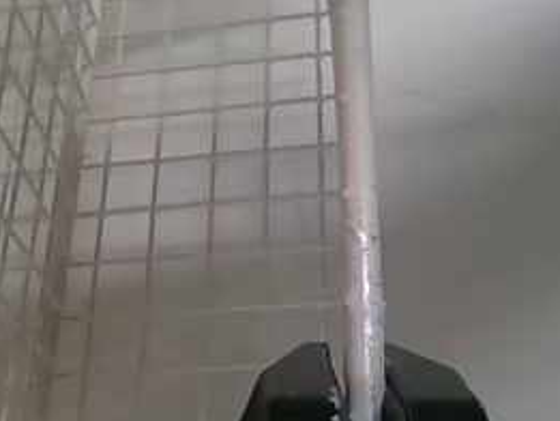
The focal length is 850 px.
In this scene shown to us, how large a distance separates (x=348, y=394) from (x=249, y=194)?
148 mm

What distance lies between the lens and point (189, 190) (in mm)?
226

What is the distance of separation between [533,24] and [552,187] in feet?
0.182

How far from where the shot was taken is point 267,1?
0.855 ft

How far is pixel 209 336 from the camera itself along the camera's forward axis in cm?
20.2

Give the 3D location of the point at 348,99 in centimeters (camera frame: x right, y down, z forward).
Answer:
(0.7, -1.1, 9.1)

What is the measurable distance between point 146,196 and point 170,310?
35 millimetres

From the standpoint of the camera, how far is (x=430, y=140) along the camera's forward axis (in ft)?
0.739

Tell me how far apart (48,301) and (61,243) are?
0.017m

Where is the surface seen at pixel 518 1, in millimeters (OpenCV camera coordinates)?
(68, -59, 249)

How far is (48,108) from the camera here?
0.243 m

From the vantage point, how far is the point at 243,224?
0.716 ft

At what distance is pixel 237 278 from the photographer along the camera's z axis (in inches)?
8.27

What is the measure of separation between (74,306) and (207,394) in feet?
0.139

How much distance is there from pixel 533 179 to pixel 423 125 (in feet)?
0.106

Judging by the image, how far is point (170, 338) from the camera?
203 millimetres

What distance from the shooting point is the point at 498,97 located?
0.231 meters

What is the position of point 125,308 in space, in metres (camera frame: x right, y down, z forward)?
(-0.038, 0.025, 0.208)
